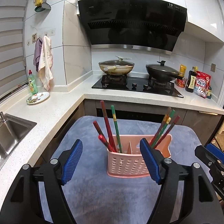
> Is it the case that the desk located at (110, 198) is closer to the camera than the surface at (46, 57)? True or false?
true
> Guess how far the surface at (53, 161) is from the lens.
Roughly 71 millimeters from the viewpoint.
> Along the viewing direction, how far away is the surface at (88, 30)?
That's 803 millimeters.
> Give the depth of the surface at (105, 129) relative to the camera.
Around 505 millimeters.
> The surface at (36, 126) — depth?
It's roughly 411 millimeters from the lens.
